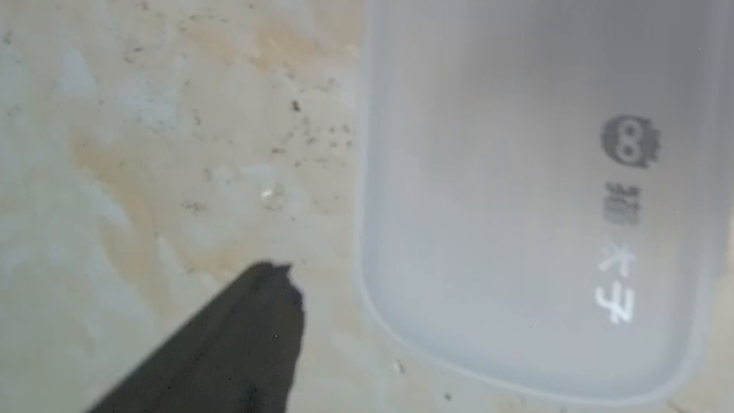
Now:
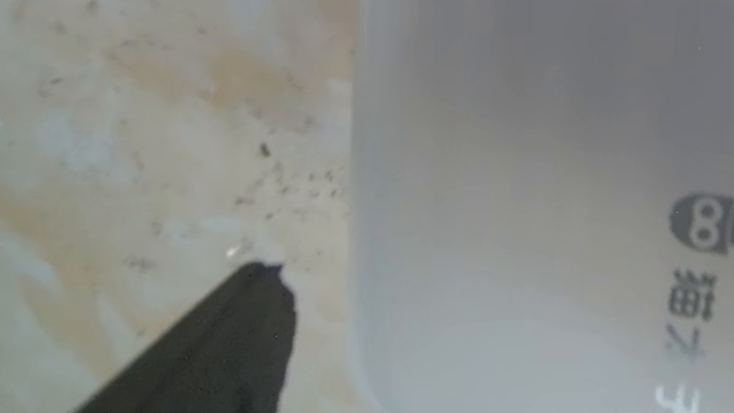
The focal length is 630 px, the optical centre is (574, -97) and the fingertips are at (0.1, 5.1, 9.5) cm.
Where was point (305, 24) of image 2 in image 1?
out of view
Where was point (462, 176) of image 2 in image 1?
[447, 123]
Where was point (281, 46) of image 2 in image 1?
[311, 18]
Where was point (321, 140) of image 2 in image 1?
[340, 96]
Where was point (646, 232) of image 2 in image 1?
[583, 153]
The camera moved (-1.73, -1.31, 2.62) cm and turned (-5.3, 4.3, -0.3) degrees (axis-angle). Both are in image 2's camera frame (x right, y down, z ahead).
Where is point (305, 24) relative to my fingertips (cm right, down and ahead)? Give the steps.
Same point in image 1: out of view, so can't triangulate
Depth ≈ 11.3 cm
Right of the camera ≈ -4.8 cm
Down from the camera ≈ 2.0 cm
Offset = (right, down, depth) − fingertips = (-4.8, 2.0, 11.3) − (0.1, 5.1, 9.5) = (-4.9, -3.1, 1.8) cm
Would closing now pinch that exact spot? no
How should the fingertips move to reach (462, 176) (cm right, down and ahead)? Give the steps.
Same point in image 1: (447, 123)
Lens distortion: small
Without the rotation = (447, 123) rotated by (5.3, -4.3, 0.3) degrees = (400, 62)
Shift in y = 62 − 176 = -114 px
Pixels from centre = 62 − (-97) = 159 px
Depth = (focal length × move down − pixels from centre × move ahead) ÷ shift = (630 × (-1.31) − 159 × 2.62) ÷ (-114) = (-825.3 − 416.58) ÷ (-114) = -1241.88 ÷ (-114) = 10.9 cm
Right of the camera ≈ -1.9 cm
Down from the camera ≈ 4.4 cm
Offset = (right, down, depth) − fingertips = (-1.9, 4.4, 10.9) − (0.1, 5.1, 9.5) = (-2.0, -0.7, 1.4) cm
Would closing now pinch that exact spot? no
